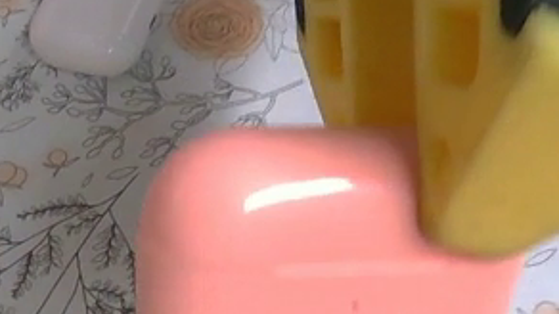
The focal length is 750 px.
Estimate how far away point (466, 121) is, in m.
0.089
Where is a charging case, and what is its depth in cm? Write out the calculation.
Location: (313, 261)
Edges: (136, 270), (451, 256)
Size in pixels = sqrt((451 - 136)**2 + (270 - 256)**2) = 315 px
Actual size ~ 4.4 cm
Depth = focal length * actual size / size in pixels = 750 * 4.4 / 315 = 10.5 cm
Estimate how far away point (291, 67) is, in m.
0.306
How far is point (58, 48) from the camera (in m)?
0.289
